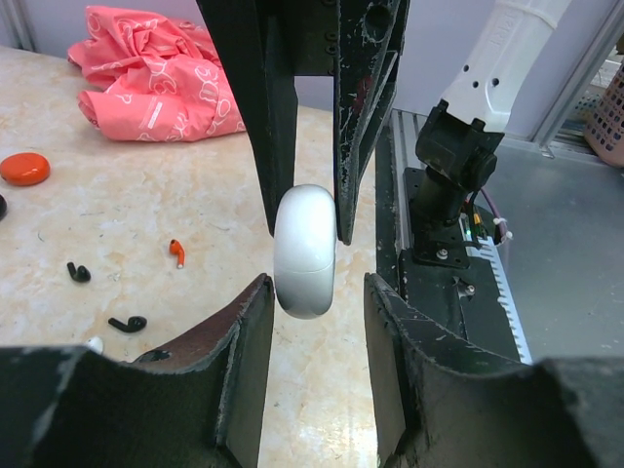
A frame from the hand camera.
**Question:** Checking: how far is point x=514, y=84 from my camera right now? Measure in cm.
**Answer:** ~38.0 cm.

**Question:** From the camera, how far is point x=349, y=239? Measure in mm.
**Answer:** ~153 mm.

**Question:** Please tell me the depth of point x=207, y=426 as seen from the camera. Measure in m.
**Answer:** ~0.063 m.

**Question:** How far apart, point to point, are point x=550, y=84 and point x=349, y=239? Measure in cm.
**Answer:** ~72.3 cm.

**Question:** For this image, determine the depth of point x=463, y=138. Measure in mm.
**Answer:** ~408 mm.

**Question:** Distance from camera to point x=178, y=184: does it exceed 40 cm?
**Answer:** Yes.

